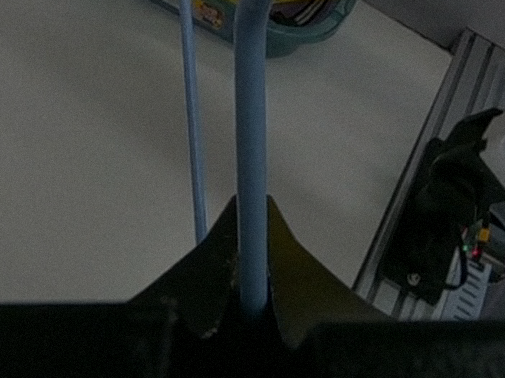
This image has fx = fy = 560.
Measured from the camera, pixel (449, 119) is 709 millimetres away.
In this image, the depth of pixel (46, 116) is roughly 569 millimetres.
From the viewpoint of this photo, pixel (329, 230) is 601 millimetres away.
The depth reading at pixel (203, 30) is 664 millimetres.
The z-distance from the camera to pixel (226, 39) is 662 millimetres.
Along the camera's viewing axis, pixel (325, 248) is 592 millimetres out.
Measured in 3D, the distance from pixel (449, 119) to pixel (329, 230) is 240 millimetres.
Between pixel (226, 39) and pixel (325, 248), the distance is 272 millimetres.
